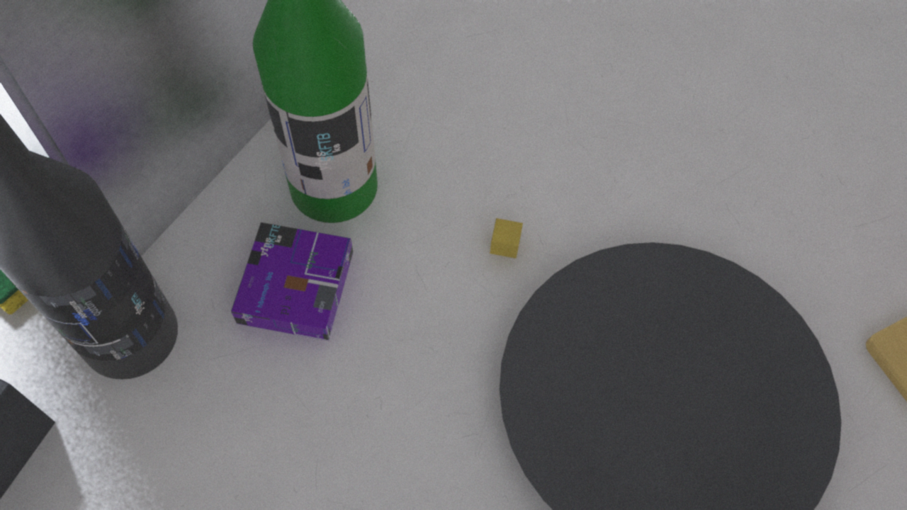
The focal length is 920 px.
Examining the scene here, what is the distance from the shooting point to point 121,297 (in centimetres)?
61.6

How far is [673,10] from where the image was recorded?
897 mm

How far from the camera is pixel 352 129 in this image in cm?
67.7

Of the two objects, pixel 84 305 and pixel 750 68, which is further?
pixel 750 68

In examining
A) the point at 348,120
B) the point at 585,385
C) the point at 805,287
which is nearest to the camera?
the point at 348,120

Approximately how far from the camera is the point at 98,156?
2.116 ft

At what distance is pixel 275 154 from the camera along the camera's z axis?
80.9 centimetres

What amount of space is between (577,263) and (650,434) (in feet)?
0.475

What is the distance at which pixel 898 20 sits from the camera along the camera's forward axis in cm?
89.6

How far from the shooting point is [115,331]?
639 mm

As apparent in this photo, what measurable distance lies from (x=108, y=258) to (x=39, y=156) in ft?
0.266

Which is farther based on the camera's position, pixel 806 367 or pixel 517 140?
pixel 517 140

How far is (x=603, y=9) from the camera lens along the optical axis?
895 mm

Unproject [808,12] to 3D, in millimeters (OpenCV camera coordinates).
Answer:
(347, -238, 899)

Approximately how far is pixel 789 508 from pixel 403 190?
1.291ft

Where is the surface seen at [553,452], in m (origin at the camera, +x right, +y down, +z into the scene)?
(0.073, 0.146, 0.676)

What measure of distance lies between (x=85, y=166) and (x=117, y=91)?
0.058 metres
